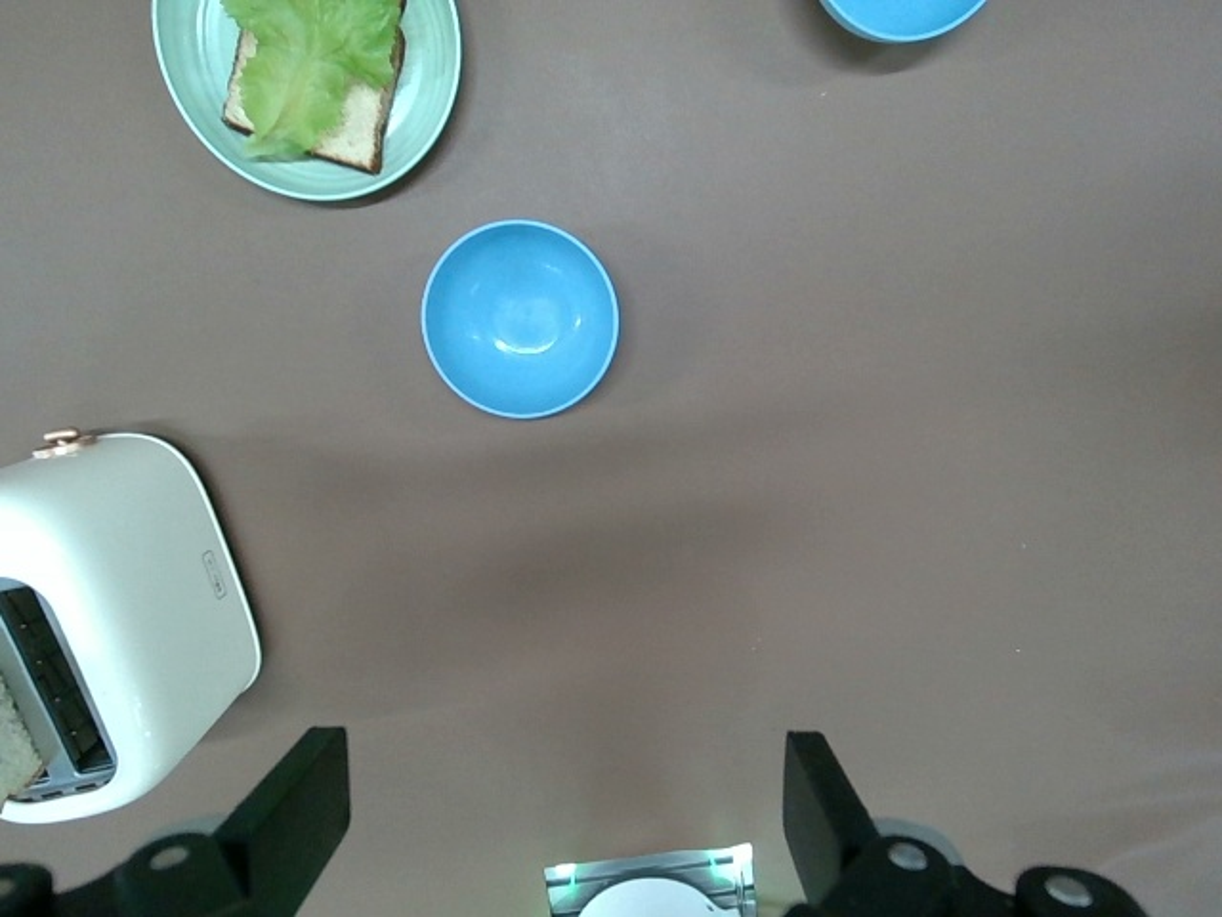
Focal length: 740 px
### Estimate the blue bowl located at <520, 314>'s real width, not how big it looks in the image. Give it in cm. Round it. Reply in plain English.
I'd estimate 14cm.

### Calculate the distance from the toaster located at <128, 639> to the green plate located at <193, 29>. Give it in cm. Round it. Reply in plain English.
Estimated: 40cm.

